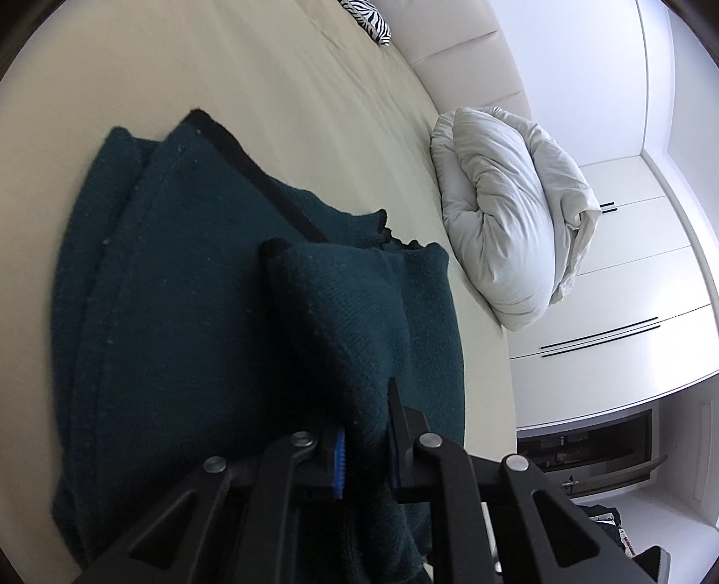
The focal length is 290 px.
The 3D distance between point x=513, y=457 and point x=536, y=148 comes to 82 centimeters.
The 3D distance between point x=304, y=210 and point x=187, y=415 comes to 14 centimeters.
The 3D distance between point x=549, y=423 and point x=420, y=204 comes to 180 centimeters.
The distance between the lens and point x=420, y=204 is 48 centimeters.
Comparing point x=513, y=457 with point x=469, y=291, the object at greater depth is point x=469, y=291.
The depth at point x=536, y=148 is 60 centimeters.
When point x=187, y=415 and point x=304, y=210 are compared by camera distance, the farther is point x=304, y=210.
The distance between the lens and point x=549, y=423 is 143 centimeters.
